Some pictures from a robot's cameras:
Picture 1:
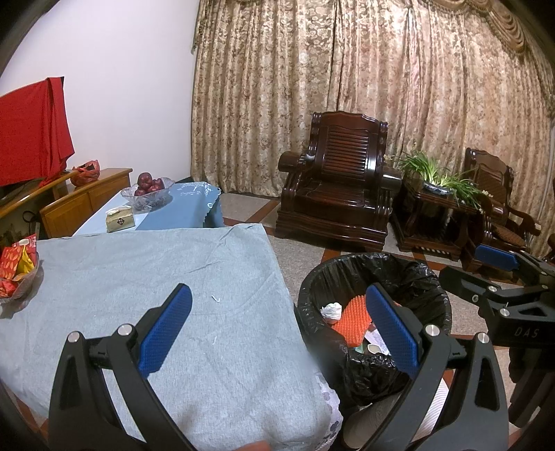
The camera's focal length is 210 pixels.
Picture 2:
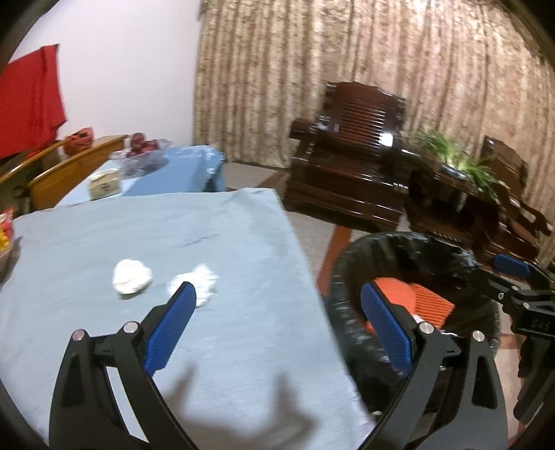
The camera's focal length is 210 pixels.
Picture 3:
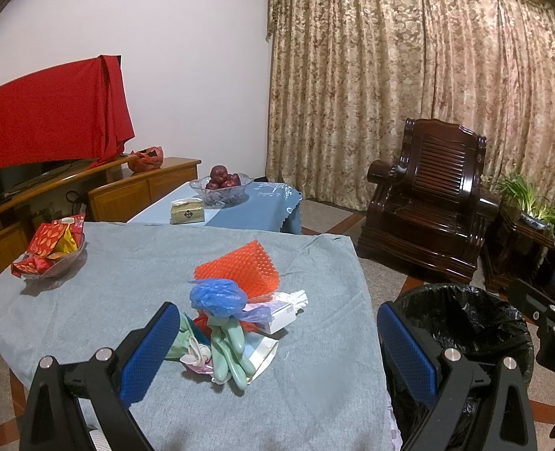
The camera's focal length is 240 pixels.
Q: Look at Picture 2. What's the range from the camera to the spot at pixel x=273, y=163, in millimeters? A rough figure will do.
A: 2260
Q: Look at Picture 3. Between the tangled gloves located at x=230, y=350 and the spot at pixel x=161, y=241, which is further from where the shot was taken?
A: spot at pixel x=161, y=241
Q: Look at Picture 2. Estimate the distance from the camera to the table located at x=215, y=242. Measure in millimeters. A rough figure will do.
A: 375
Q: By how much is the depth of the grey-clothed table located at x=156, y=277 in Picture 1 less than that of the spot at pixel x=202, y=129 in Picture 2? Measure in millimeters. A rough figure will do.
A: 1840
